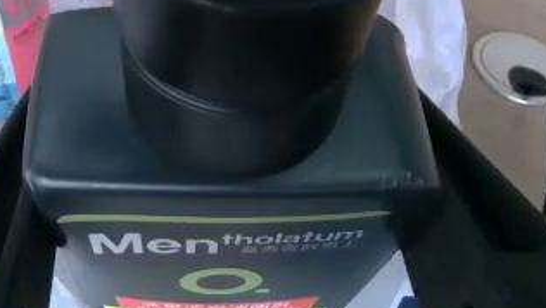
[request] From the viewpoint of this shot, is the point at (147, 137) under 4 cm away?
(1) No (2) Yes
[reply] (1) No
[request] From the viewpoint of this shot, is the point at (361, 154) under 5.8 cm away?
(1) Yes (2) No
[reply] (2) No
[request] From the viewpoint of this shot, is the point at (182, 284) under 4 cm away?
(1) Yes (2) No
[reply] (2) No
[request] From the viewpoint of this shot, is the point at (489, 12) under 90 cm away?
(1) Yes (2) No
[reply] (1) Yes
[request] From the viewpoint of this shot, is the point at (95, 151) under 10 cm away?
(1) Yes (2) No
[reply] (1) Yes
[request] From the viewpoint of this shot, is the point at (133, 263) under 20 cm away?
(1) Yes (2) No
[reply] (1) Yes
